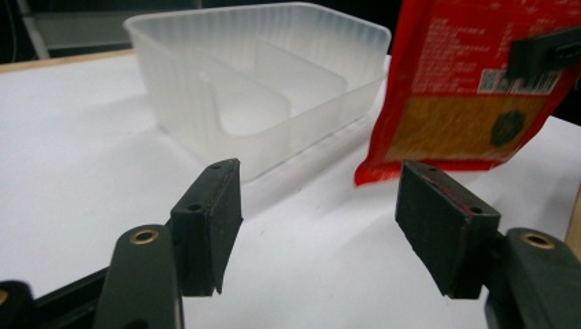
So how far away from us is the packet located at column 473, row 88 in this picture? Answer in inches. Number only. 7.7
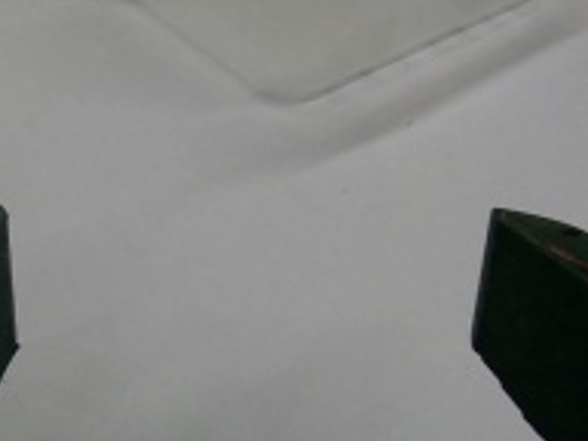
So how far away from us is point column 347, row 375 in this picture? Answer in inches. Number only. 7.5
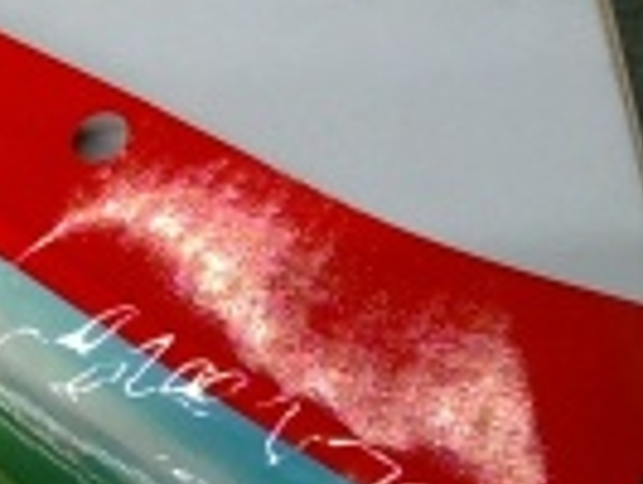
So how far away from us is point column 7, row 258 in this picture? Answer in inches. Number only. 5.3
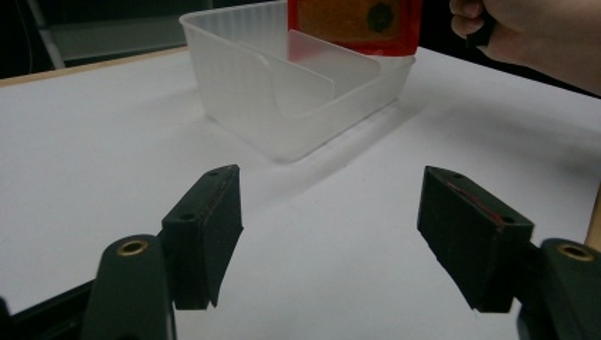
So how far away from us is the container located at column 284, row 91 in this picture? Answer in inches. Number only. 11.6
